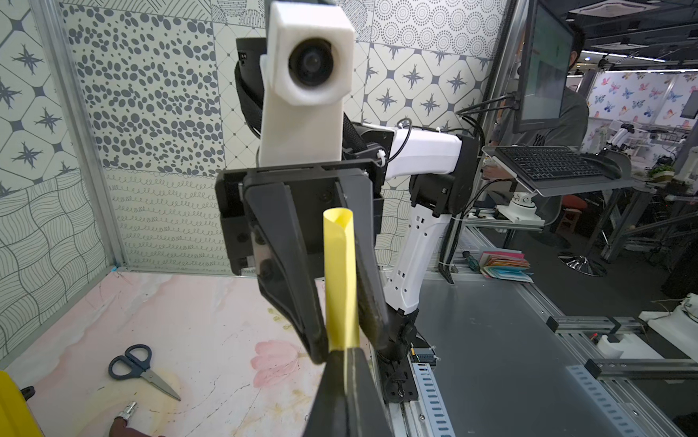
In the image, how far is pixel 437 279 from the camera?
2.866 ft

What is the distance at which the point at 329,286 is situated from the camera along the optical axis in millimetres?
101

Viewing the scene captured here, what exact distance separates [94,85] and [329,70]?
820 millimetres

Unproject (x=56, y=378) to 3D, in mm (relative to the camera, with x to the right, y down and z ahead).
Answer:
(-542, 278, 490)

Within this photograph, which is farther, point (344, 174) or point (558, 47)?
point (558, 47)

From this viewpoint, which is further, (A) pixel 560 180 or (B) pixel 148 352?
(A) pixel 560 180

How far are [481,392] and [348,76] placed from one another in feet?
2.15

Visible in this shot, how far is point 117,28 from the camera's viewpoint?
57.9 centimetres

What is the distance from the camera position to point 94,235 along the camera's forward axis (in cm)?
72.9

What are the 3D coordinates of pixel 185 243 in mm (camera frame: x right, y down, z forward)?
(-504, 71, 816)

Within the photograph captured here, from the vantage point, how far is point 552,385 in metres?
0.59

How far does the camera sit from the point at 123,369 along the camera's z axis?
517mm

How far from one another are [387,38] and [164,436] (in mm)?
849

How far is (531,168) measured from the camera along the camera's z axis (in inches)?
26.22

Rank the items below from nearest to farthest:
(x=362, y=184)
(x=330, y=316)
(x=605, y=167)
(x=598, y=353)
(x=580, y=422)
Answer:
(x=330, y=316)
(x=362, y=184)
(x=580, y=422)
(x=598, y=353)
(x=605, y=167)

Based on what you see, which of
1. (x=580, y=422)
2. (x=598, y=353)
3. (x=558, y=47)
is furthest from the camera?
(x=598, y=353)

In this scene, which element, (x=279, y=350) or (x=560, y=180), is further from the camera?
(x=560, y=180)

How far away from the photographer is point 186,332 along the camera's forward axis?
60.4 cm

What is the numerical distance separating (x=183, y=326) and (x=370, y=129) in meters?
0.62

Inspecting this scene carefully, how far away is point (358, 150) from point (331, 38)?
0.15 metres

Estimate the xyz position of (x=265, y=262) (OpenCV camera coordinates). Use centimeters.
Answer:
(-4.8, 2.3, 15.1)

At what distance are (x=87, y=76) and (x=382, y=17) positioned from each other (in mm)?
704

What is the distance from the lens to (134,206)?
75.4cm
